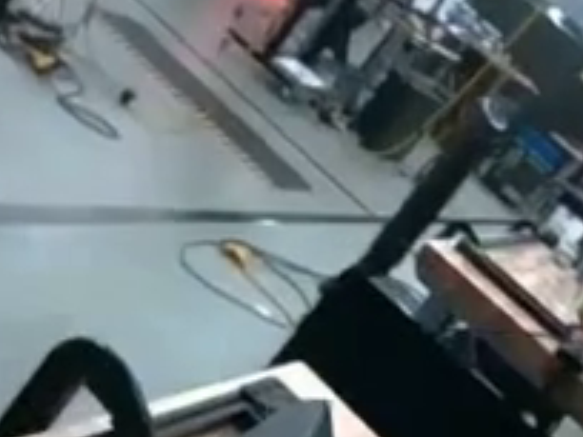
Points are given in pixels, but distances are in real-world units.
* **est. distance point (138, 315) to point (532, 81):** 3.17 m.
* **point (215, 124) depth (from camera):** 4.67 m.
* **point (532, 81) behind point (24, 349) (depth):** 2.83 m.
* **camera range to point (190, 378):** 2.61 m.
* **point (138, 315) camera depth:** 2.74 m.
